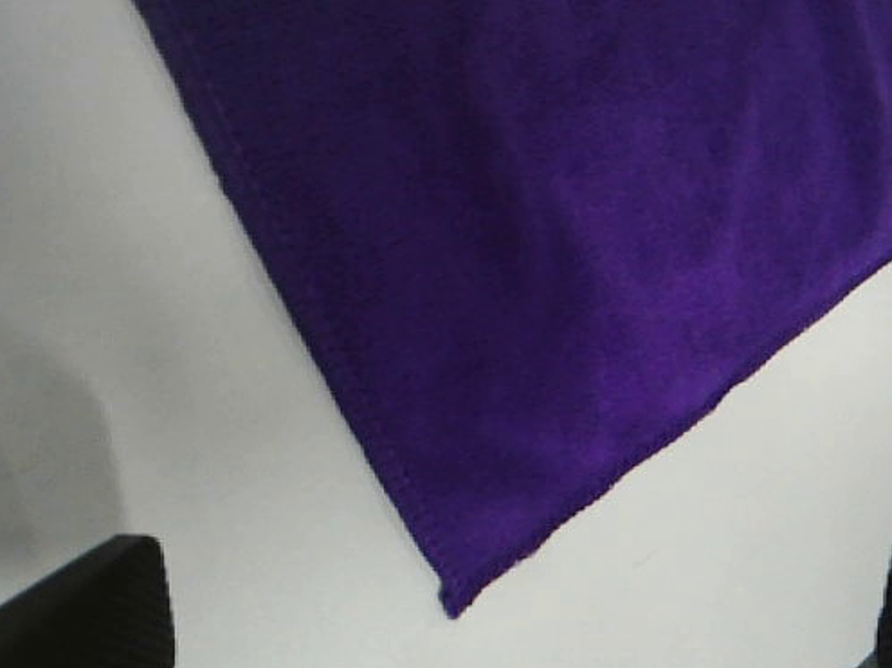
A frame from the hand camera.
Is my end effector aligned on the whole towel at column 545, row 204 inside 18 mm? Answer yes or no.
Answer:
no
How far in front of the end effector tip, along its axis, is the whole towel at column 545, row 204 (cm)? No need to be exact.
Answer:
8 cm
